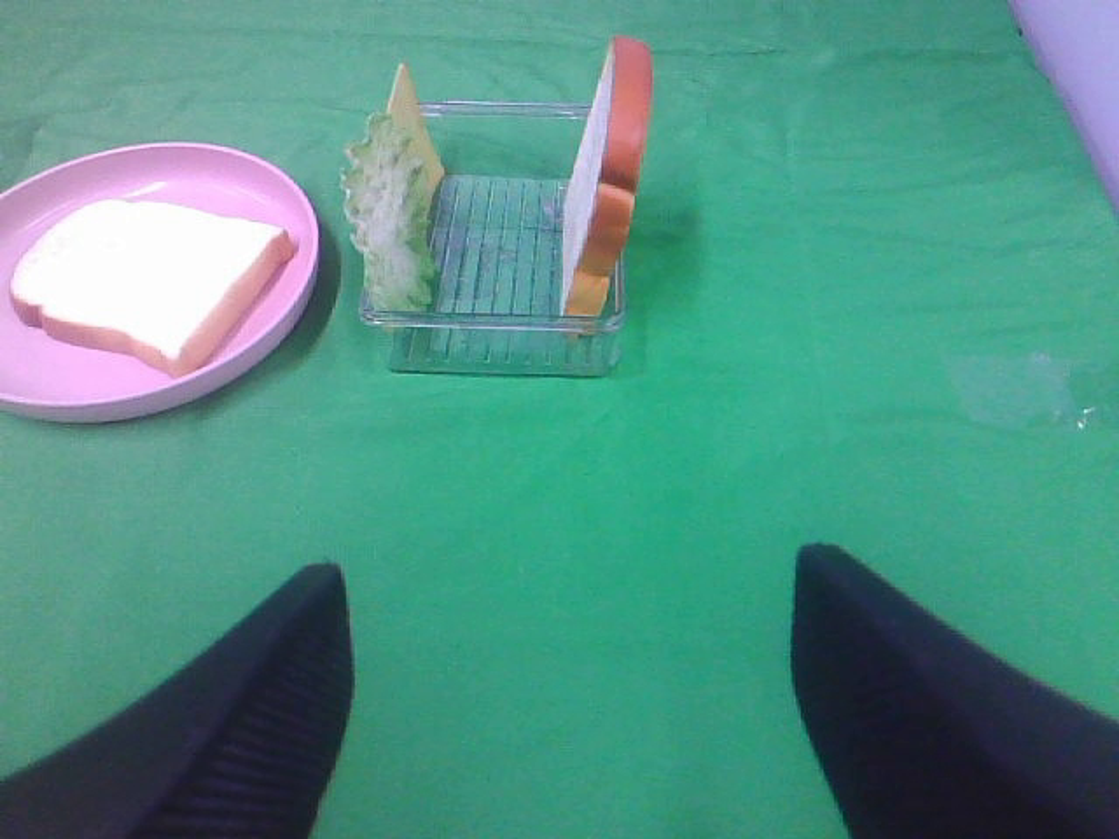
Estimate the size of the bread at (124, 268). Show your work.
Real size ≈ 12.7 cm
Endpoints: (37, 240), (248, 308)
Size in pixels = √((248 - 37)² + (308 - 240)²) = 222 px
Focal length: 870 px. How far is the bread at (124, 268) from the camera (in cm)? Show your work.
Depth = focal length · real size / size in pixels = 870 · 12.7 / 222 = 49.8 cm
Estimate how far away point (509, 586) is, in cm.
38.5
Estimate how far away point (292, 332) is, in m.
0.483
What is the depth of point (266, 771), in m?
0.089
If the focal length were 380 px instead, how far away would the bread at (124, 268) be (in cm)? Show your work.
Depth = focal length · real size / size in pixels = 380 · 12.7 / 222 = 21.7 cm
